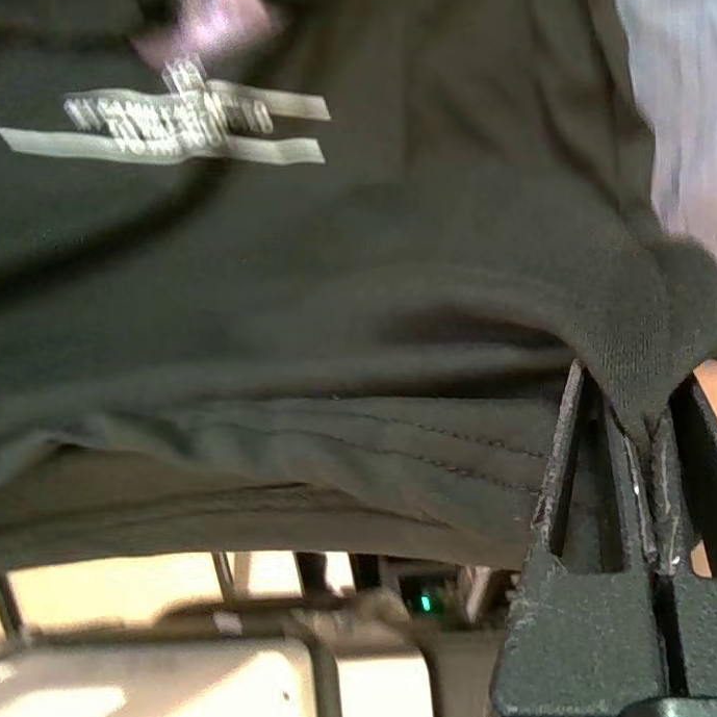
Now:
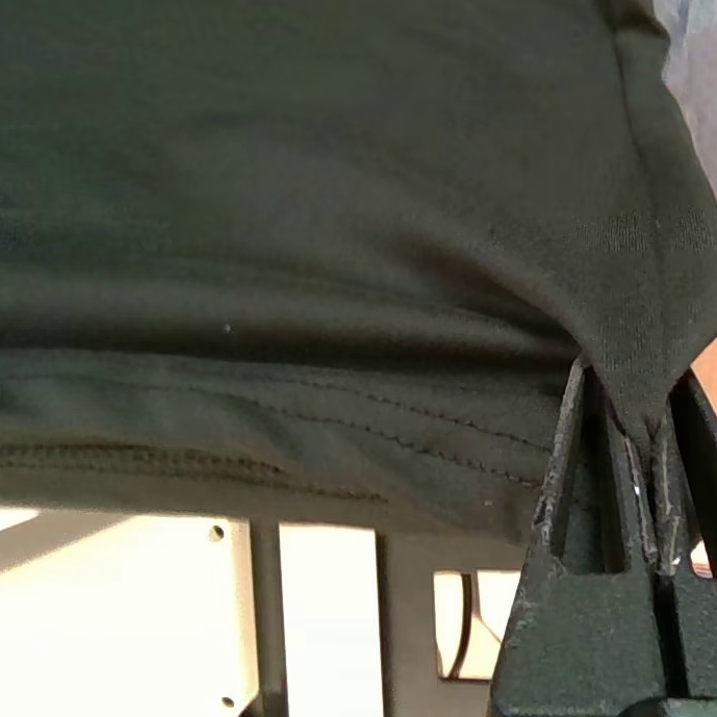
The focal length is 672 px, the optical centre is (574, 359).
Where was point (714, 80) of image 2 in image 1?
[711, 238]
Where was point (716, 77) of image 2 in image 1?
[713, 235]
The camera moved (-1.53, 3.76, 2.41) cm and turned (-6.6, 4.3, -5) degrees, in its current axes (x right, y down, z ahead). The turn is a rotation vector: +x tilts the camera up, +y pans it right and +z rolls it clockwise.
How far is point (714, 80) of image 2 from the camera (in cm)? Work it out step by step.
Same point in image 1: (711, 238)
Lens distortion: small
Without the rotation = (711, 238) rotated by (6.6, -4.3, 5) degrees = (676, 169)
Shift in y = 169 − 80 = 89 px
Pixels from centre = 169 − 359 = -190 px
Depth = (focal length × move down − pixels from centre × move ahead) ÷ shift = (672 × 3.76 − (-190) × 2.41) ÷ 89 = (2526.72 − (-457.9)) ÷ 89 = 2984.62 ÷ 89 = 33.5 cm
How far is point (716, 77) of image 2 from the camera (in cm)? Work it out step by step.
Same point in image 1: (713, 235)
Lens distortion: small
Without the rotation = (713, 235) rotated by (6.6, -4.3, 5) degrees = (678, 166)
Shift in y = 166 − 77 = 89 px
Pixels from centre = 166 − 359 = -193 px
Depth = (focal length × move down − pixels from centre × move ahead) ÷ shift = (672 × 3.76 − (-193) × 2.41) ÷ 89 = (2526.72 − (-465.13)) ÷ 89 = 2991.85 ÷ 89 = 33.6 cm
